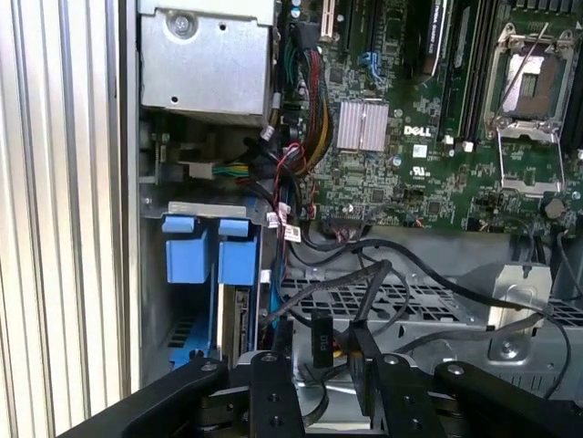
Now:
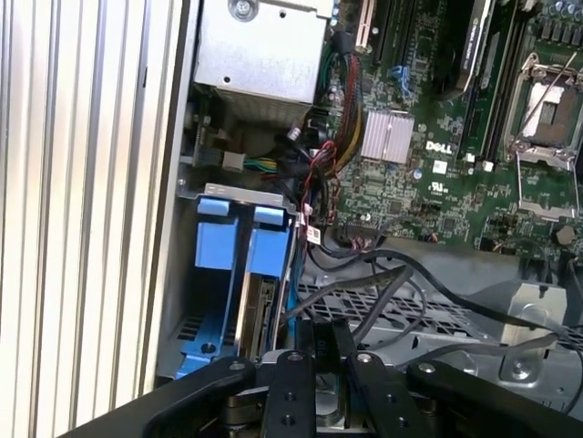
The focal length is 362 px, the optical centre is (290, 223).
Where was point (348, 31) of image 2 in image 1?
[313, 21]
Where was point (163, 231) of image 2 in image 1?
[131, 253]
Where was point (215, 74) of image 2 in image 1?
[162, 95]
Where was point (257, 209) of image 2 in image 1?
[222, 222]
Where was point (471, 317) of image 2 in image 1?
[460, 299]
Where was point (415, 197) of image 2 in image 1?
[397, 184]
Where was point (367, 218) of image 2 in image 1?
[350, 209]
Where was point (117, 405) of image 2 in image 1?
hidden
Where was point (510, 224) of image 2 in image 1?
[496, 203]
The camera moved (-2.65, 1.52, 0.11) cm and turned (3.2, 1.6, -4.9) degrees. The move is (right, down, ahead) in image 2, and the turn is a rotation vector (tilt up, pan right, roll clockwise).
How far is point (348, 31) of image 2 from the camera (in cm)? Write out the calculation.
Same point in image 1: (313, 21)
Lens distortion: small
With the camera's turn undone = (313, 21) rotated by (-3.2, -1.6, 4.9) degrees = (318, 49)
Parallax in x = 318 - 348 = -30 px
Pixels from centre = 318 - 290 = 28 px
Depth = (focal length × move right - pixels from centre × move ahead) / parallax = (362 × (-2.65) - 28 × 0.11) / (-30) = (-959.3 - 3.08) / (-30) = -962.38 / (-30) = 32.1 cm
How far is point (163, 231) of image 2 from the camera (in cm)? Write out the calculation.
Same point in image 1: (131, 253)
Lens distortion: small
With the camera's turn undone = (131, 253) rotated by (-3.2, -1.6, 4.9) degrees = (115, 260)
Parallax in x = 115 - 163 = -48 px
Pixels from centre = 115 - 290 = -175 px
Depth = (focal length × move right - pixels from centre × move ahead) / parallax = (362 × (-2.65) - (-175) × 0.11) / (-48) = (-959.3 - (-19.25)) / (-48) = -940.05 / (-48) = 19.6 cm
